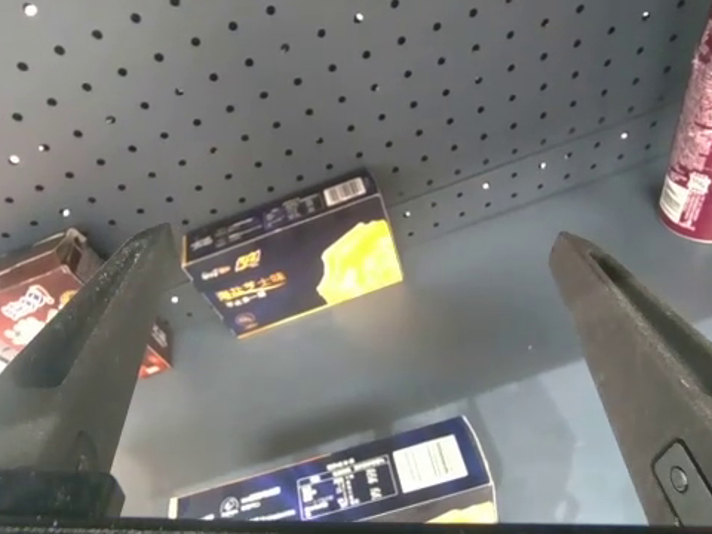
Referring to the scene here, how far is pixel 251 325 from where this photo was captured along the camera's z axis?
1.434 ft

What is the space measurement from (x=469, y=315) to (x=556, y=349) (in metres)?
0.070

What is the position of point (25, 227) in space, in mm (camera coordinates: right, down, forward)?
(-253, -30, 351)

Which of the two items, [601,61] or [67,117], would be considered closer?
[67,117]

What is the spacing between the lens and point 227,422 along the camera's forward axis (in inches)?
15.36

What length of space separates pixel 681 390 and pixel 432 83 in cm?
31.8

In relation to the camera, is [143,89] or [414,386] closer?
[143,89]

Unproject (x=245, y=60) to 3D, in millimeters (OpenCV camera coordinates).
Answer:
(-72, -134, 310)

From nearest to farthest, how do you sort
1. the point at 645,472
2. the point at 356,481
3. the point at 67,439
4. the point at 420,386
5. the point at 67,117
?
the point at 67,439 < the point at 645,472 < the point at 356,481 < the point at 67,117 < the point at 420,386

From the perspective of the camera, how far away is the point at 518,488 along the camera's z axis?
1.037ft

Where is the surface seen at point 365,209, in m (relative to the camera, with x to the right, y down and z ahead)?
(0.006, -0.044, 0.377)

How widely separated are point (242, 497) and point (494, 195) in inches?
13.01

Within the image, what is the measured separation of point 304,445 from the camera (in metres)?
0.363

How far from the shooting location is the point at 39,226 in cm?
35.2

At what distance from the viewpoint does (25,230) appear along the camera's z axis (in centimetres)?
35.4

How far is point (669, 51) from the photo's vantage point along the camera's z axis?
391mm

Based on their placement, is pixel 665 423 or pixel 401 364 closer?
pixel 665 423

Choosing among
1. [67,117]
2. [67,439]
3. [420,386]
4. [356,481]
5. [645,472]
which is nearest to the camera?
[67,439]

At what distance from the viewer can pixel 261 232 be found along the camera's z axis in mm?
372

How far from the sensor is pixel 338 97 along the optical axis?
34.9cm

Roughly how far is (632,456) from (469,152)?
34.4cm

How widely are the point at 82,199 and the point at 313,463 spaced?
0.257 metres

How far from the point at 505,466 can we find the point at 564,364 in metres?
0.089
